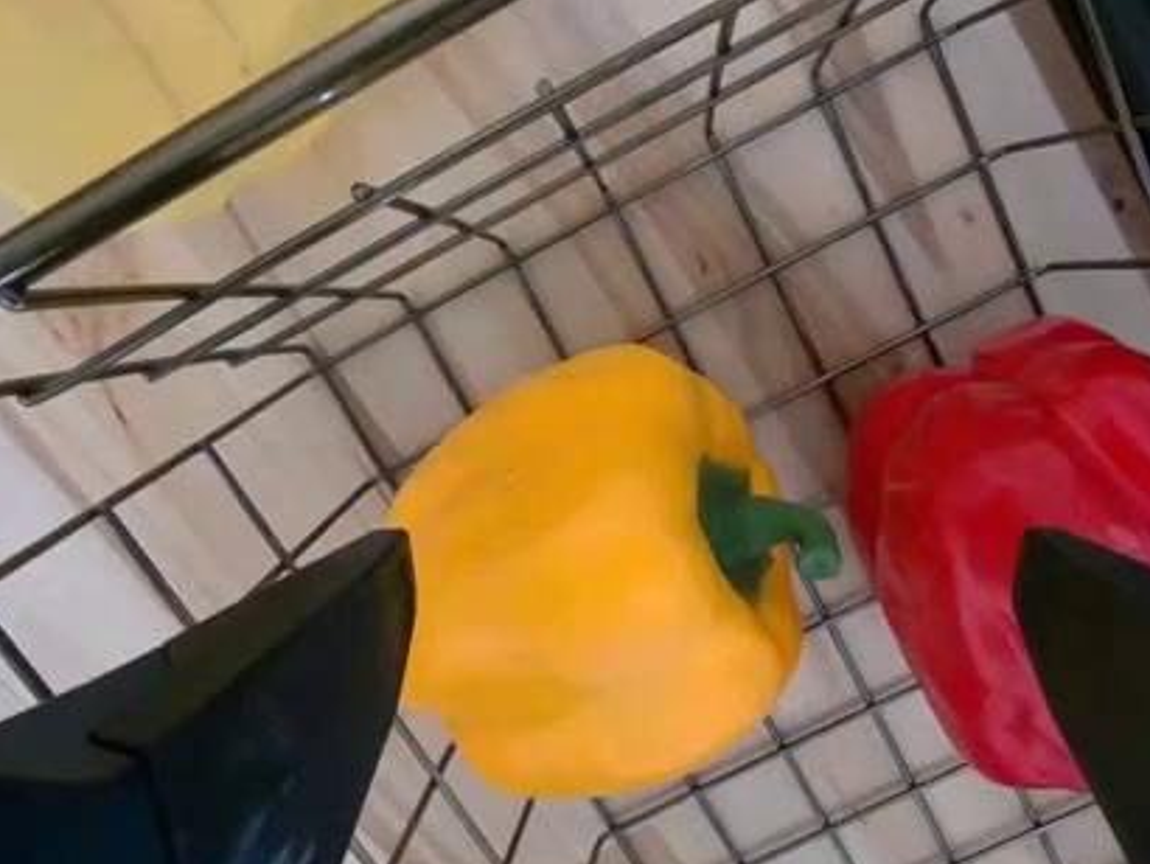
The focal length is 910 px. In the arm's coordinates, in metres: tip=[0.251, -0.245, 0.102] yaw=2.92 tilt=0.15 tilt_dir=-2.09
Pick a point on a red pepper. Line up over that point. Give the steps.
Red pepper: at (1053, 439)
Spot straight below the gripper: (693, 497)
Gap right in the picture ≈ 0.061 m
Gap up in the picture ≈ 0.007 m
Picture right, in the arm's axes = (cos(yaw), sin(yaw)) = (cos(2.92), sin(2.92)) = (-0.976, 0.220)
Picture up, in the arm's axes = (-sin(yaw), cos(yaw)) = (-0.220, -0.976)
Move = gap right × picture right + gap up × picture up = 0.061 × (-0.976, 0.220) + 0.007 × (-0.220, -0.976) = (-0.061, 0.007) m
New position = tip + move = (0.251, -0.245) + (-0.061, 0.007) = (0.190, -0.238) m
Distance to move = √((-0.061)² + 0.007²) = 0.061 m
Lined up already (within 0.02 m)? 0.061 ≥ 0.02, so no
